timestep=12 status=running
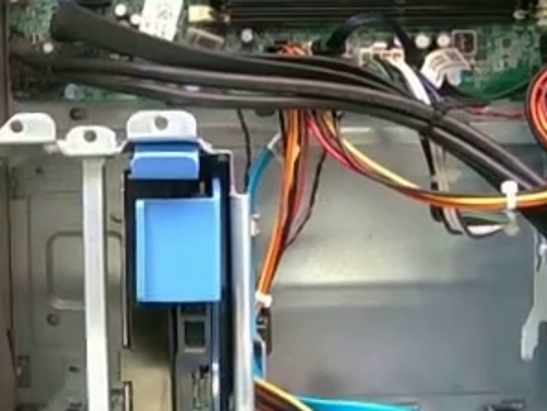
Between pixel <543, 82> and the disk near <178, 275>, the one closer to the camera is the disk near <178, 275>.
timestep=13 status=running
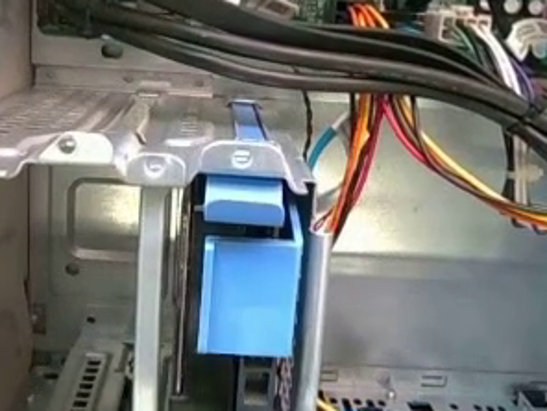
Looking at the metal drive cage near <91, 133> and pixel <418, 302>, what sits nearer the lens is the metal drive cage near <91, 133>.
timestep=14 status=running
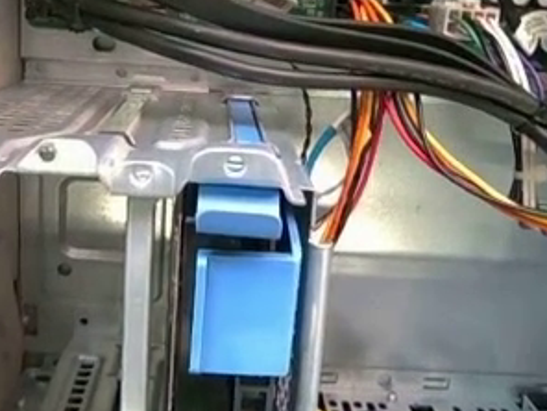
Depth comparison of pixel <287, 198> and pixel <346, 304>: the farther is pixel <346, 304>.
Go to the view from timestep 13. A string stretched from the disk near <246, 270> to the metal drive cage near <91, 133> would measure 44 mm.
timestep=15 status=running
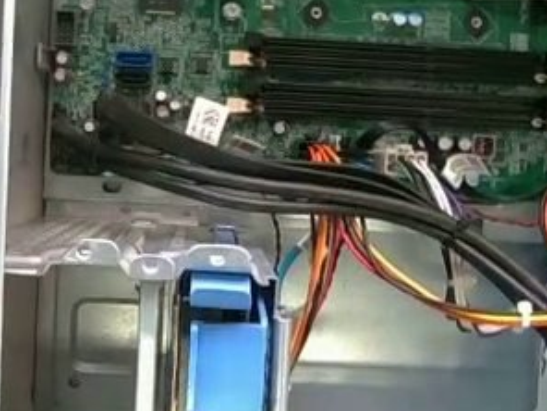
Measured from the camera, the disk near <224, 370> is 202 mm away.
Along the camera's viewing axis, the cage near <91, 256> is 196 mm out.
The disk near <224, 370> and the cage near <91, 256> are 48 mm apart.
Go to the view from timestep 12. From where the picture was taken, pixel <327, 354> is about 355 mm away.
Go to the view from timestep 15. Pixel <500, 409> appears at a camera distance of 379 mm.
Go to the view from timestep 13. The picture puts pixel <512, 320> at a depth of 344 mm.
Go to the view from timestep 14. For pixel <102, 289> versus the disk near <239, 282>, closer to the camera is the disk near <239, 282>.
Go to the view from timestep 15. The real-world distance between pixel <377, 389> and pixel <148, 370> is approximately 194 mm.
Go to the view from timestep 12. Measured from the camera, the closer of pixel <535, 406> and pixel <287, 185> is pixel <287, 185>.
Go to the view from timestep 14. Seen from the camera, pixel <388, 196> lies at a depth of 313 mm.
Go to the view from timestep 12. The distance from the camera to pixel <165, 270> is 185 mm.
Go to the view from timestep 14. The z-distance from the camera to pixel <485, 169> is 314 mm.
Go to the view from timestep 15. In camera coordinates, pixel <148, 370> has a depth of 203 mm.
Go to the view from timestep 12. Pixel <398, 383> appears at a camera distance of 358 mm.
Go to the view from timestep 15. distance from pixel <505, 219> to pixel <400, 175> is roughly 66 mm
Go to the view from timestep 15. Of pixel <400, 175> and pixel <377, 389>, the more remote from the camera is pixel <377, 389>.
